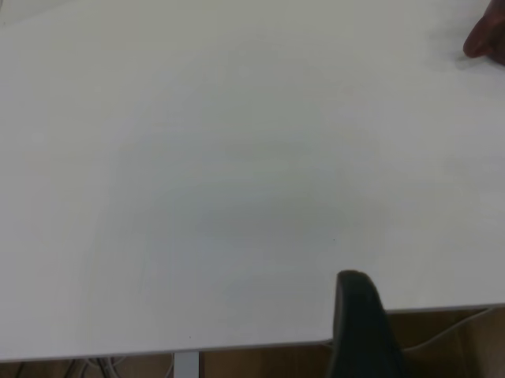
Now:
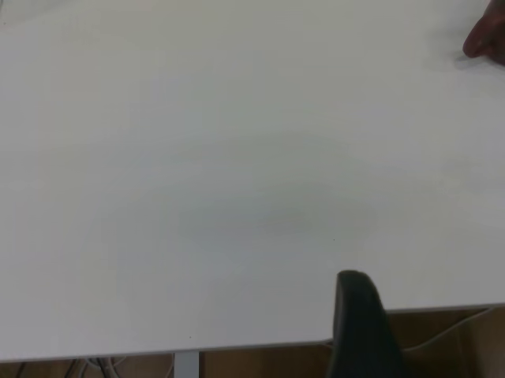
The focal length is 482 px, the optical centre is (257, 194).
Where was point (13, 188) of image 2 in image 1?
[12, 187]
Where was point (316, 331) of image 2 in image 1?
[316, 331]
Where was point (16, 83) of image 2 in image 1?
[15, 82]
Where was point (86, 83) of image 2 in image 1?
[86, 83]
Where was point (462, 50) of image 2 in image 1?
[463, 51]
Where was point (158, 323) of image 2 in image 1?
[158, 323]
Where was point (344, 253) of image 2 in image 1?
[344, 254]
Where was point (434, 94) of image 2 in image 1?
[434, 95]
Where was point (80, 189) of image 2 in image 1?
[79, 188]
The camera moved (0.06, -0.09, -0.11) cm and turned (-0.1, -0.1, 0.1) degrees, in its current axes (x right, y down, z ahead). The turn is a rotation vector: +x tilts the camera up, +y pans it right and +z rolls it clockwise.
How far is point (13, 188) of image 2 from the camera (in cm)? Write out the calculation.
Match in image 1: (12, 187)
Lens distortion: small
With the camera's turn undone = (12, 187) rotated by (0.1, 0.1, -0.1) degrees = (13, 187)
Parallax in y = 187 − 188 = -1 px, too small to triangulate
Depth ≈ 53.6 cm
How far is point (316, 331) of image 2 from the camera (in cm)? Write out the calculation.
Match in image 1: (316, 331)
Lens distortion: small
With the camera's turn undone = (316, 331) rotated by (0.1, 0.1, -0.1) degrees = (317, 330)
Parallax in x = 317 − 316 = 1 px, too small to triangulate
Depth ≈ 44.9 cm
